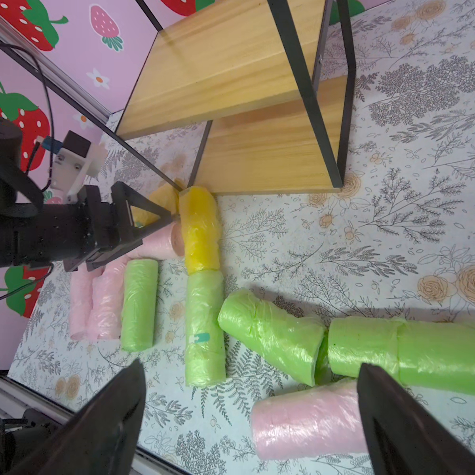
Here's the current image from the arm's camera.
Operator: Suppose the picture is reflected across a vertical line. Would the pink roll at x=307, y=422 then sit to the left or right of the light green roll at x=141, y=276?
Robot: left
Operator: Which side should I shove the light green roll at x=141, y=276 from, left or right, so it slides out of the frame across the more distant side edge?
Robot: left
Operator: Viewing this image upside down (turned, not mirrored), which side of the yellow roll at x=202, y=226 is the pink roll at x=307, y=422 on, left or right?
Robot: left
Operator: If you moved straight from the lens to each object at the same pace, which trip, to the yellow roll at x=202, y=226 or the pink roll at x=307, y=422, would be slower?
Robot: the yellow roll
Operator: Zoomed in at the top of this image and scrolling down, which of the pink roll at x=307, y=422 or the light green roll at x=141, y=276 comes into view first?
Robot: the light green roll
